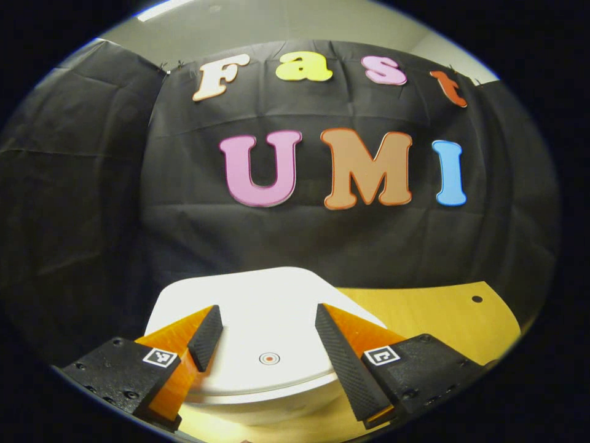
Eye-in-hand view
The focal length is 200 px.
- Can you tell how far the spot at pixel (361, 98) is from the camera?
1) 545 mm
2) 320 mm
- 1
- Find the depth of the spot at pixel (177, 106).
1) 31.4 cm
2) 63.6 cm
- 2
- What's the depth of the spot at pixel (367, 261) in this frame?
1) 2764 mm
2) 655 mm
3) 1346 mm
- 2
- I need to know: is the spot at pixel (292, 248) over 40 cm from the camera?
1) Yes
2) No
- 1
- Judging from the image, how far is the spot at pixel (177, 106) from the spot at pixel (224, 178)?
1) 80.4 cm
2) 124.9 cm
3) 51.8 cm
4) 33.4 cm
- 3
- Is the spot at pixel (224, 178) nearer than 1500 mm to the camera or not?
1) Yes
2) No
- 1
